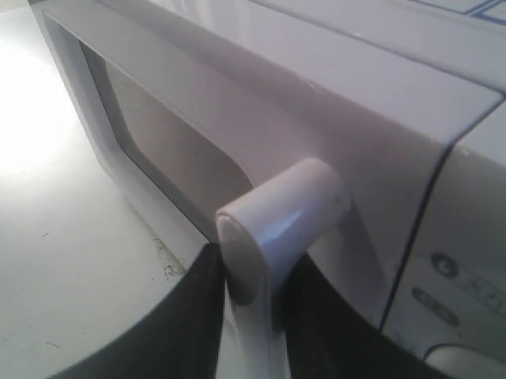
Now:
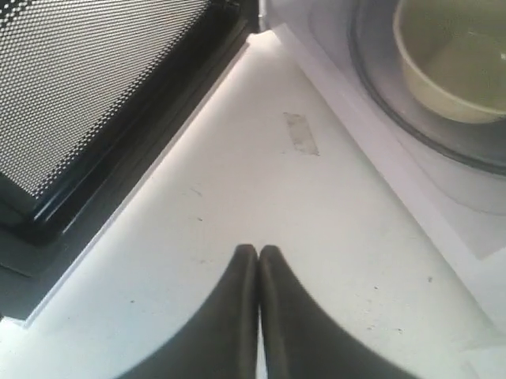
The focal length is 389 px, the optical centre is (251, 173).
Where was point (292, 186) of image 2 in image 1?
hidden
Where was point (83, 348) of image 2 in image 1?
out of view
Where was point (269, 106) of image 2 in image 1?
[138, 234]
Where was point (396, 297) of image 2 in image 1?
out of view
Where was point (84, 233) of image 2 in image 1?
out of view
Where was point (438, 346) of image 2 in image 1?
out of view
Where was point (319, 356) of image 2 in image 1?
on the gripper
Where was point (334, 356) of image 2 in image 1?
on the gripper
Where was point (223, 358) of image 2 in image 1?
on the gripper
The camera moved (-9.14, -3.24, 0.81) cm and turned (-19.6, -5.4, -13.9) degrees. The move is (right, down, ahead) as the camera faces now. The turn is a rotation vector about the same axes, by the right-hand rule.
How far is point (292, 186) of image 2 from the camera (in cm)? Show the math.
Match in image 1: hidden, so can't triangulate
Depth: about 35.5 cm
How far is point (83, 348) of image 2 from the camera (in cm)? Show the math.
Match in image 1: out of view, so can't triangulate
Depth: about 28.4 cm
